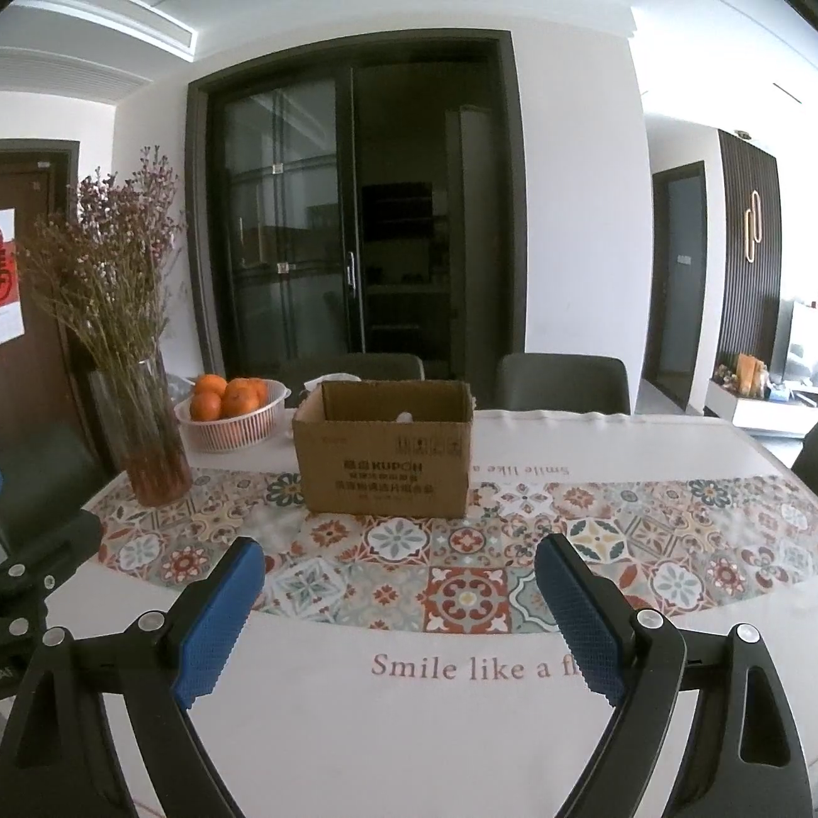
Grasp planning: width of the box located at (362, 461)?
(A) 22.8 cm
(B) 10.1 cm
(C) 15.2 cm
A
